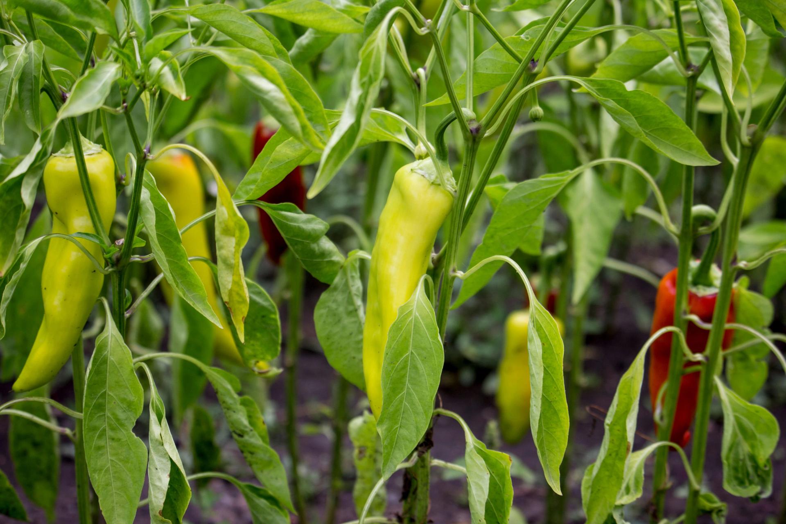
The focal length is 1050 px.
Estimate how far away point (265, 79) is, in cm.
49.7
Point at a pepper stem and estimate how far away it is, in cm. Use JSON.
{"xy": [707, 261], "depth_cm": 77.2}
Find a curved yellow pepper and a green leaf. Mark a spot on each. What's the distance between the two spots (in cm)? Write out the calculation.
Curved yellow pepper: pixel (398, 260), depth ≈ 58.4 cm
Green leaf: pixel (409, 379), depth ≈ 55.5 cm
Gap across the image ≈ 6.4 cm
Depth gap = 58.4 − 55.5 = 2.9 cm
Distance = √(gap across the image² + depth gap²) = √(6.4² + 2.9²) = 7.0 cm
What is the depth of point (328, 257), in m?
0.66
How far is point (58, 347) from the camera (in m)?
0.61
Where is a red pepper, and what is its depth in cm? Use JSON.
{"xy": [693, 344], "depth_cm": 79.4}
